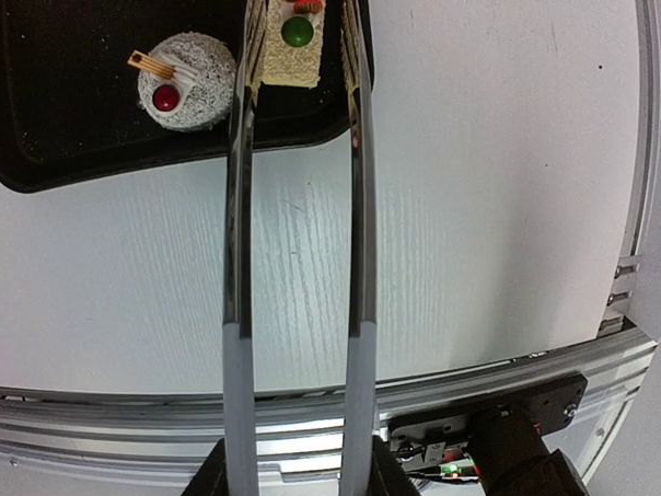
Q1. Placing cropped thumbnails of the white coconut ball at x=185, y=96 and the yellow pastry at x=291, y=49 side by side in their original left-to-right order, which would be at the left end, the white coconut ball at x=185, y=96 or the yellow pastry at x=291, y=49?
A1. the white coconut ball

Q2. A vertical line sweeps across the photo from left to right. Which does it reach last, the white coconut ball at x=185, y=96 or the yellow pastry at x=291, y=49?
A2. the yellow pastry

